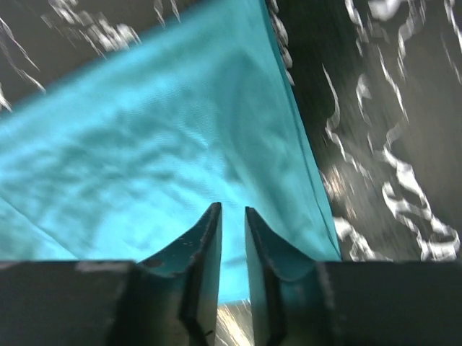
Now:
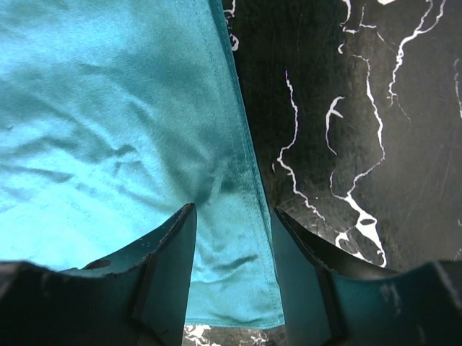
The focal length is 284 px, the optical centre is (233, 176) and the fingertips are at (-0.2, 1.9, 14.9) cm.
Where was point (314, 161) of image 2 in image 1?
[354, 130]
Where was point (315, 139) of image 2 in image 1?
[354, 117]
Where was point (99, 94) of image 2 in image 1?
[196, 109]
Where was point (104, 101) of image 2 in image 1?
[200, 114]
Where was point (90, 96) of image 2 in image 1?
[191, 112]
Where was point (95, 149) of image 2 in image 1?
[193, 149]
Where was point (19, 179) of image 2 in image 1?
[139, 182]
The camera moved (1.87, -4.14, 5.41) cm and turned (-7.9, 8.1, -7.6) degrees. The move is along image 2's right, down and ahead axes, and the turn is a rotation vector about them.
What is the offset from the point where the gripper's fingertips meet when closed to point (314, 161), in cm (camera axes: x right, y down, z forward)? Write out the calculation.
In image 1: (354, 130)
Lens distortion: small
Without the rotation = (354, 130) rotated by (7.9, -8.1, 7.6) degrees = (319, 106)
Shift in y = 106 − 161 = -55 px
Pixels from centre = 106 − 176 = -70 px
Depth = (focal length × move down − pixels from centre × move ahead) / shift = (284 × (-4.14) − (-70) × 5.41) / (-55) = (-1175.76 − (-378.7)) / (-55) = -797.06 / (-55) = 14.5 cm
Right of the camera = (x − centre x) × depth / focal length = (314 − 233) × 14.5 / 284 = 4.1 cm
Down from the camera = (y − centre y) × depth / focal length = (161 − 176) × 14.5 / 284 = -0.8 cm
Offset = (right, down, depth) − fingertips = (4.1, -0.8, 14.5) − (-0.2, 1.9, 14.9) = (4.3, -2.7, -0.4) cm
Would the fingertips close on that exact spot? no
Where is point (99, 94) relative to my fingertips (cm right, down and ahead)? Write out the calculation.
In image 1: (196, 109)
Lens distortion: small
Without the rotation = (196, 109) rotated by (7.9, -8.1, 7.6) degrees = (164, 56)
Shift in x = 164 − 99 = 65 px
Pixels from centre = 164 − 233 = -69 px
Depth = (focal length × move right − pixels from centre × move ahead) / shift = (284 × 1.87 − (-69) × 5.41) / 65 = (531.08 − (-373.29)) / 65 = 904.37 / 65 = 13.9 cm
Right of the camera ≈ -6.7 cm
Down from the camera ≈ -4.1 cm
Offset = (right, down, depth) − fingertips = (-6.7, -4.1, 13.9) − (-0.2, 1.9, 14.9) = (-6.5, -6.0, -1.0) cm
Would the fingertips close on that exact spot? no
